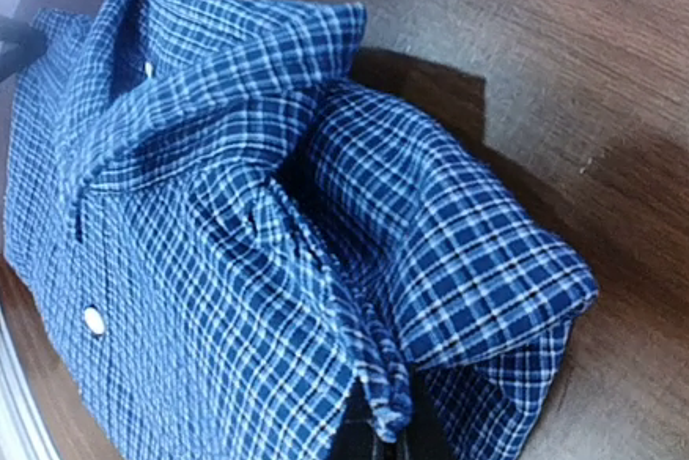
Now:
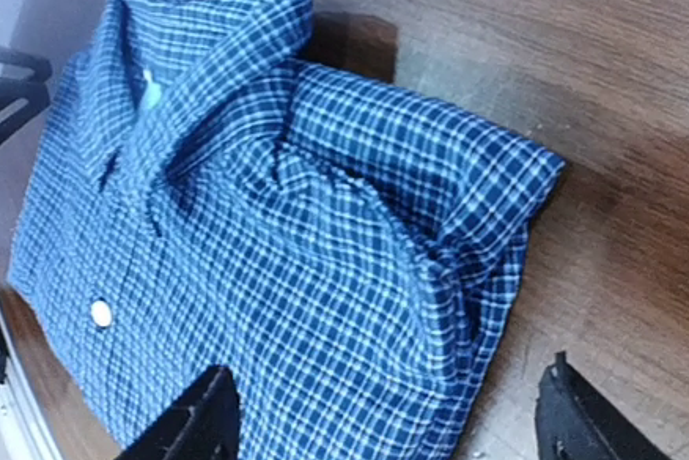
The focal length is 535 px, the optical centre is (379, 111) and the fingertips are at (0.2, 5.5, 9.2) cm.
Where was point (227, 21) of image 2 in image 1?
[255, 28]
